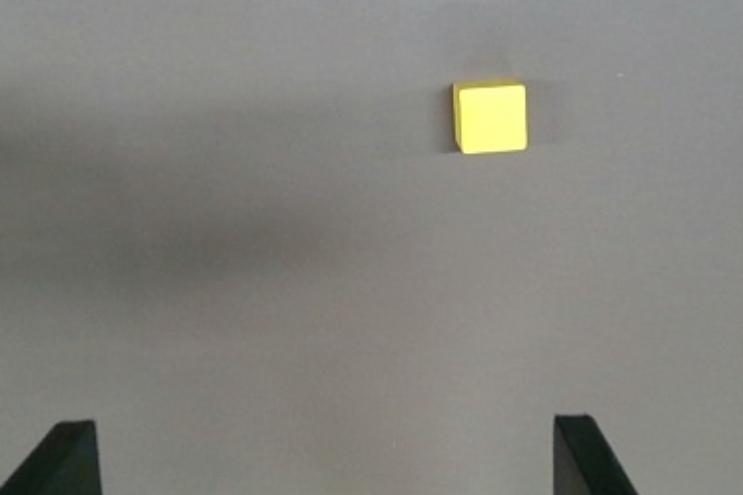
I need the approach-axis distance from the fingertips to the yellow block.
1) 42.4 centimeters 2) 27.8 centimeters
1
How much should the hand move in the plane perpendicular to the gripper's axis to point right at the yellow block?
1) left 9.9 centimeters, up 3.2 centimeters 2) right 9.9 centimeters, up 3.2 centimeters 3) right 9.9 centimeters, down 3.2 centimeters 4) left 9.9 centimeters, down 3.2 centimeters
2
